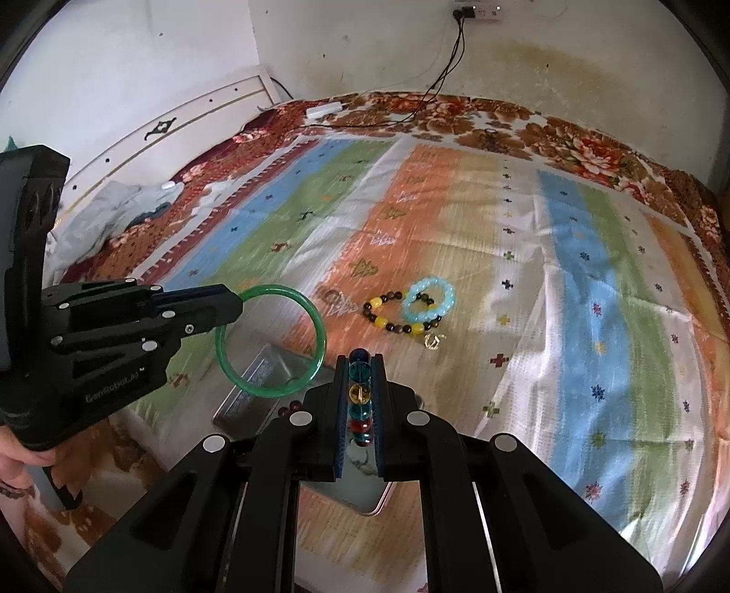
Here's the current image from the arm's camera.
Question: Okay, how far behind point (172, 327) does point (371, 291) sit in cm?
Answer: 24.4

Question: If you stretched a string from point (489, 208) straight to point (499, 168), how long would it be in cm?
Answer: 20.7

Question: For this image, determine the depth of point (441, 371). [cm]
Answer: 27.0

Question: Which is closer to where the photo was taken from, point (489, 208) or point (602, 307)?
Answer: point (602, 307)

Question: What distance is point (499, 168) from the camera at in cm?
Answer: 55.2

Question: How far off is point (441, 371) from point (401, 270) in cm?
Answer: 15.3

